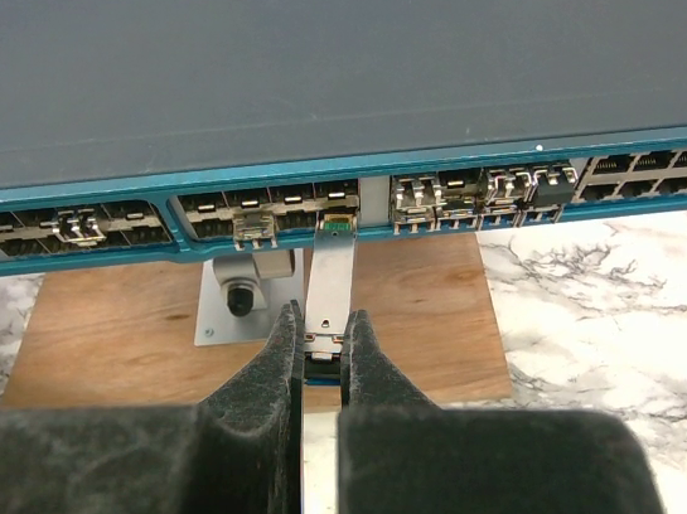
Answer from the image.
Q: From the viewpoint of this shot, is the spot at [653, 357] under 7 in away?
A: Nope
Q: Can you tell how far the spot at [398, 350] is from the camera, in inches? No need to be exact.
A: 17 in
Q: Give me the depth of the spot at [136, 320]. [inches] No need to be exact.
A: 18 in
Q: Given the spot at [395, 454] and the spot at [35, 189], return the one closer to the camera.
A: The spot at [395, 454]
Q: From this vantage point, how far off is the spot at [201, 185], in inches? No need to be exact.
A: 6 in
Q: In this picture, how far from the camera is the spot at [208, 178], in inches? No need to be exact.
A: 6 in
